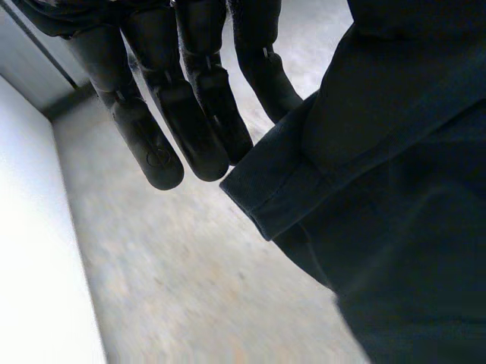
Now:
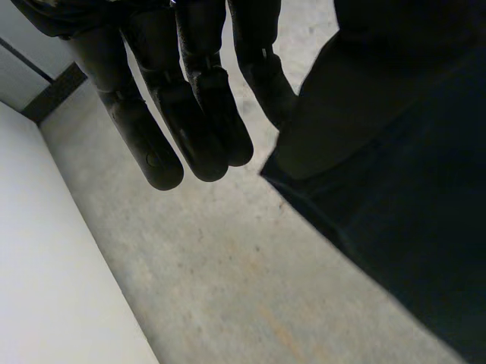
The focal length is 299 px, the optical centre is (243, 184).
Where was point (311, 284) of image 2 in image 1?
[291, 323]
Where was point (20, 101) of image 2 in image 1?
[41, 100]
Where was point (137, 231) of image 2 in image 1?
[123, 240]
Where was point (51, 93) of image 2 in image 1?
[72, 97]
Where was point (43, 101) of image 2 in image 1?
[63, 103]
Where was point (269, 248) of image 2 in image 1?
[253, 277]
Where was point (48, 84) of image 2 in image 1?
[71, 88]
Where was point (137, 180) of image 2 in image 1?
[134, 189]
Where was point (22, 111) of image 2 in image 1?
[40, 109]
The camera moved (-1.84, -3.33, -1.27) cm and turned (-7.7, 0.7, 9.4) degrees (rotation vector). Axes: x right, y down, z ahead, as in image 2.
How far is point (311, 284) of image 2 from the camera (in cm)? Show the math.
In image 1: (291, 323)
Lens distortion: small
Without the rotation = (291, 323) rotated by (7.7, -0.7, -9.4) degrees = (303, 268)
Disparity in y = 268 − 284 = -16 px
Pixels from centre = 268 − 184 = 84 px
Depth = (focal length × move down − pixels from centre × move ahead) ÷ disparity = (299 × (-3.33) − 84 × (-1.27)) ÷ (-16) = (-995.67 − (-106.68)) ÷ (-16) = -888.99 ÷ (-16) = 55.6 cm
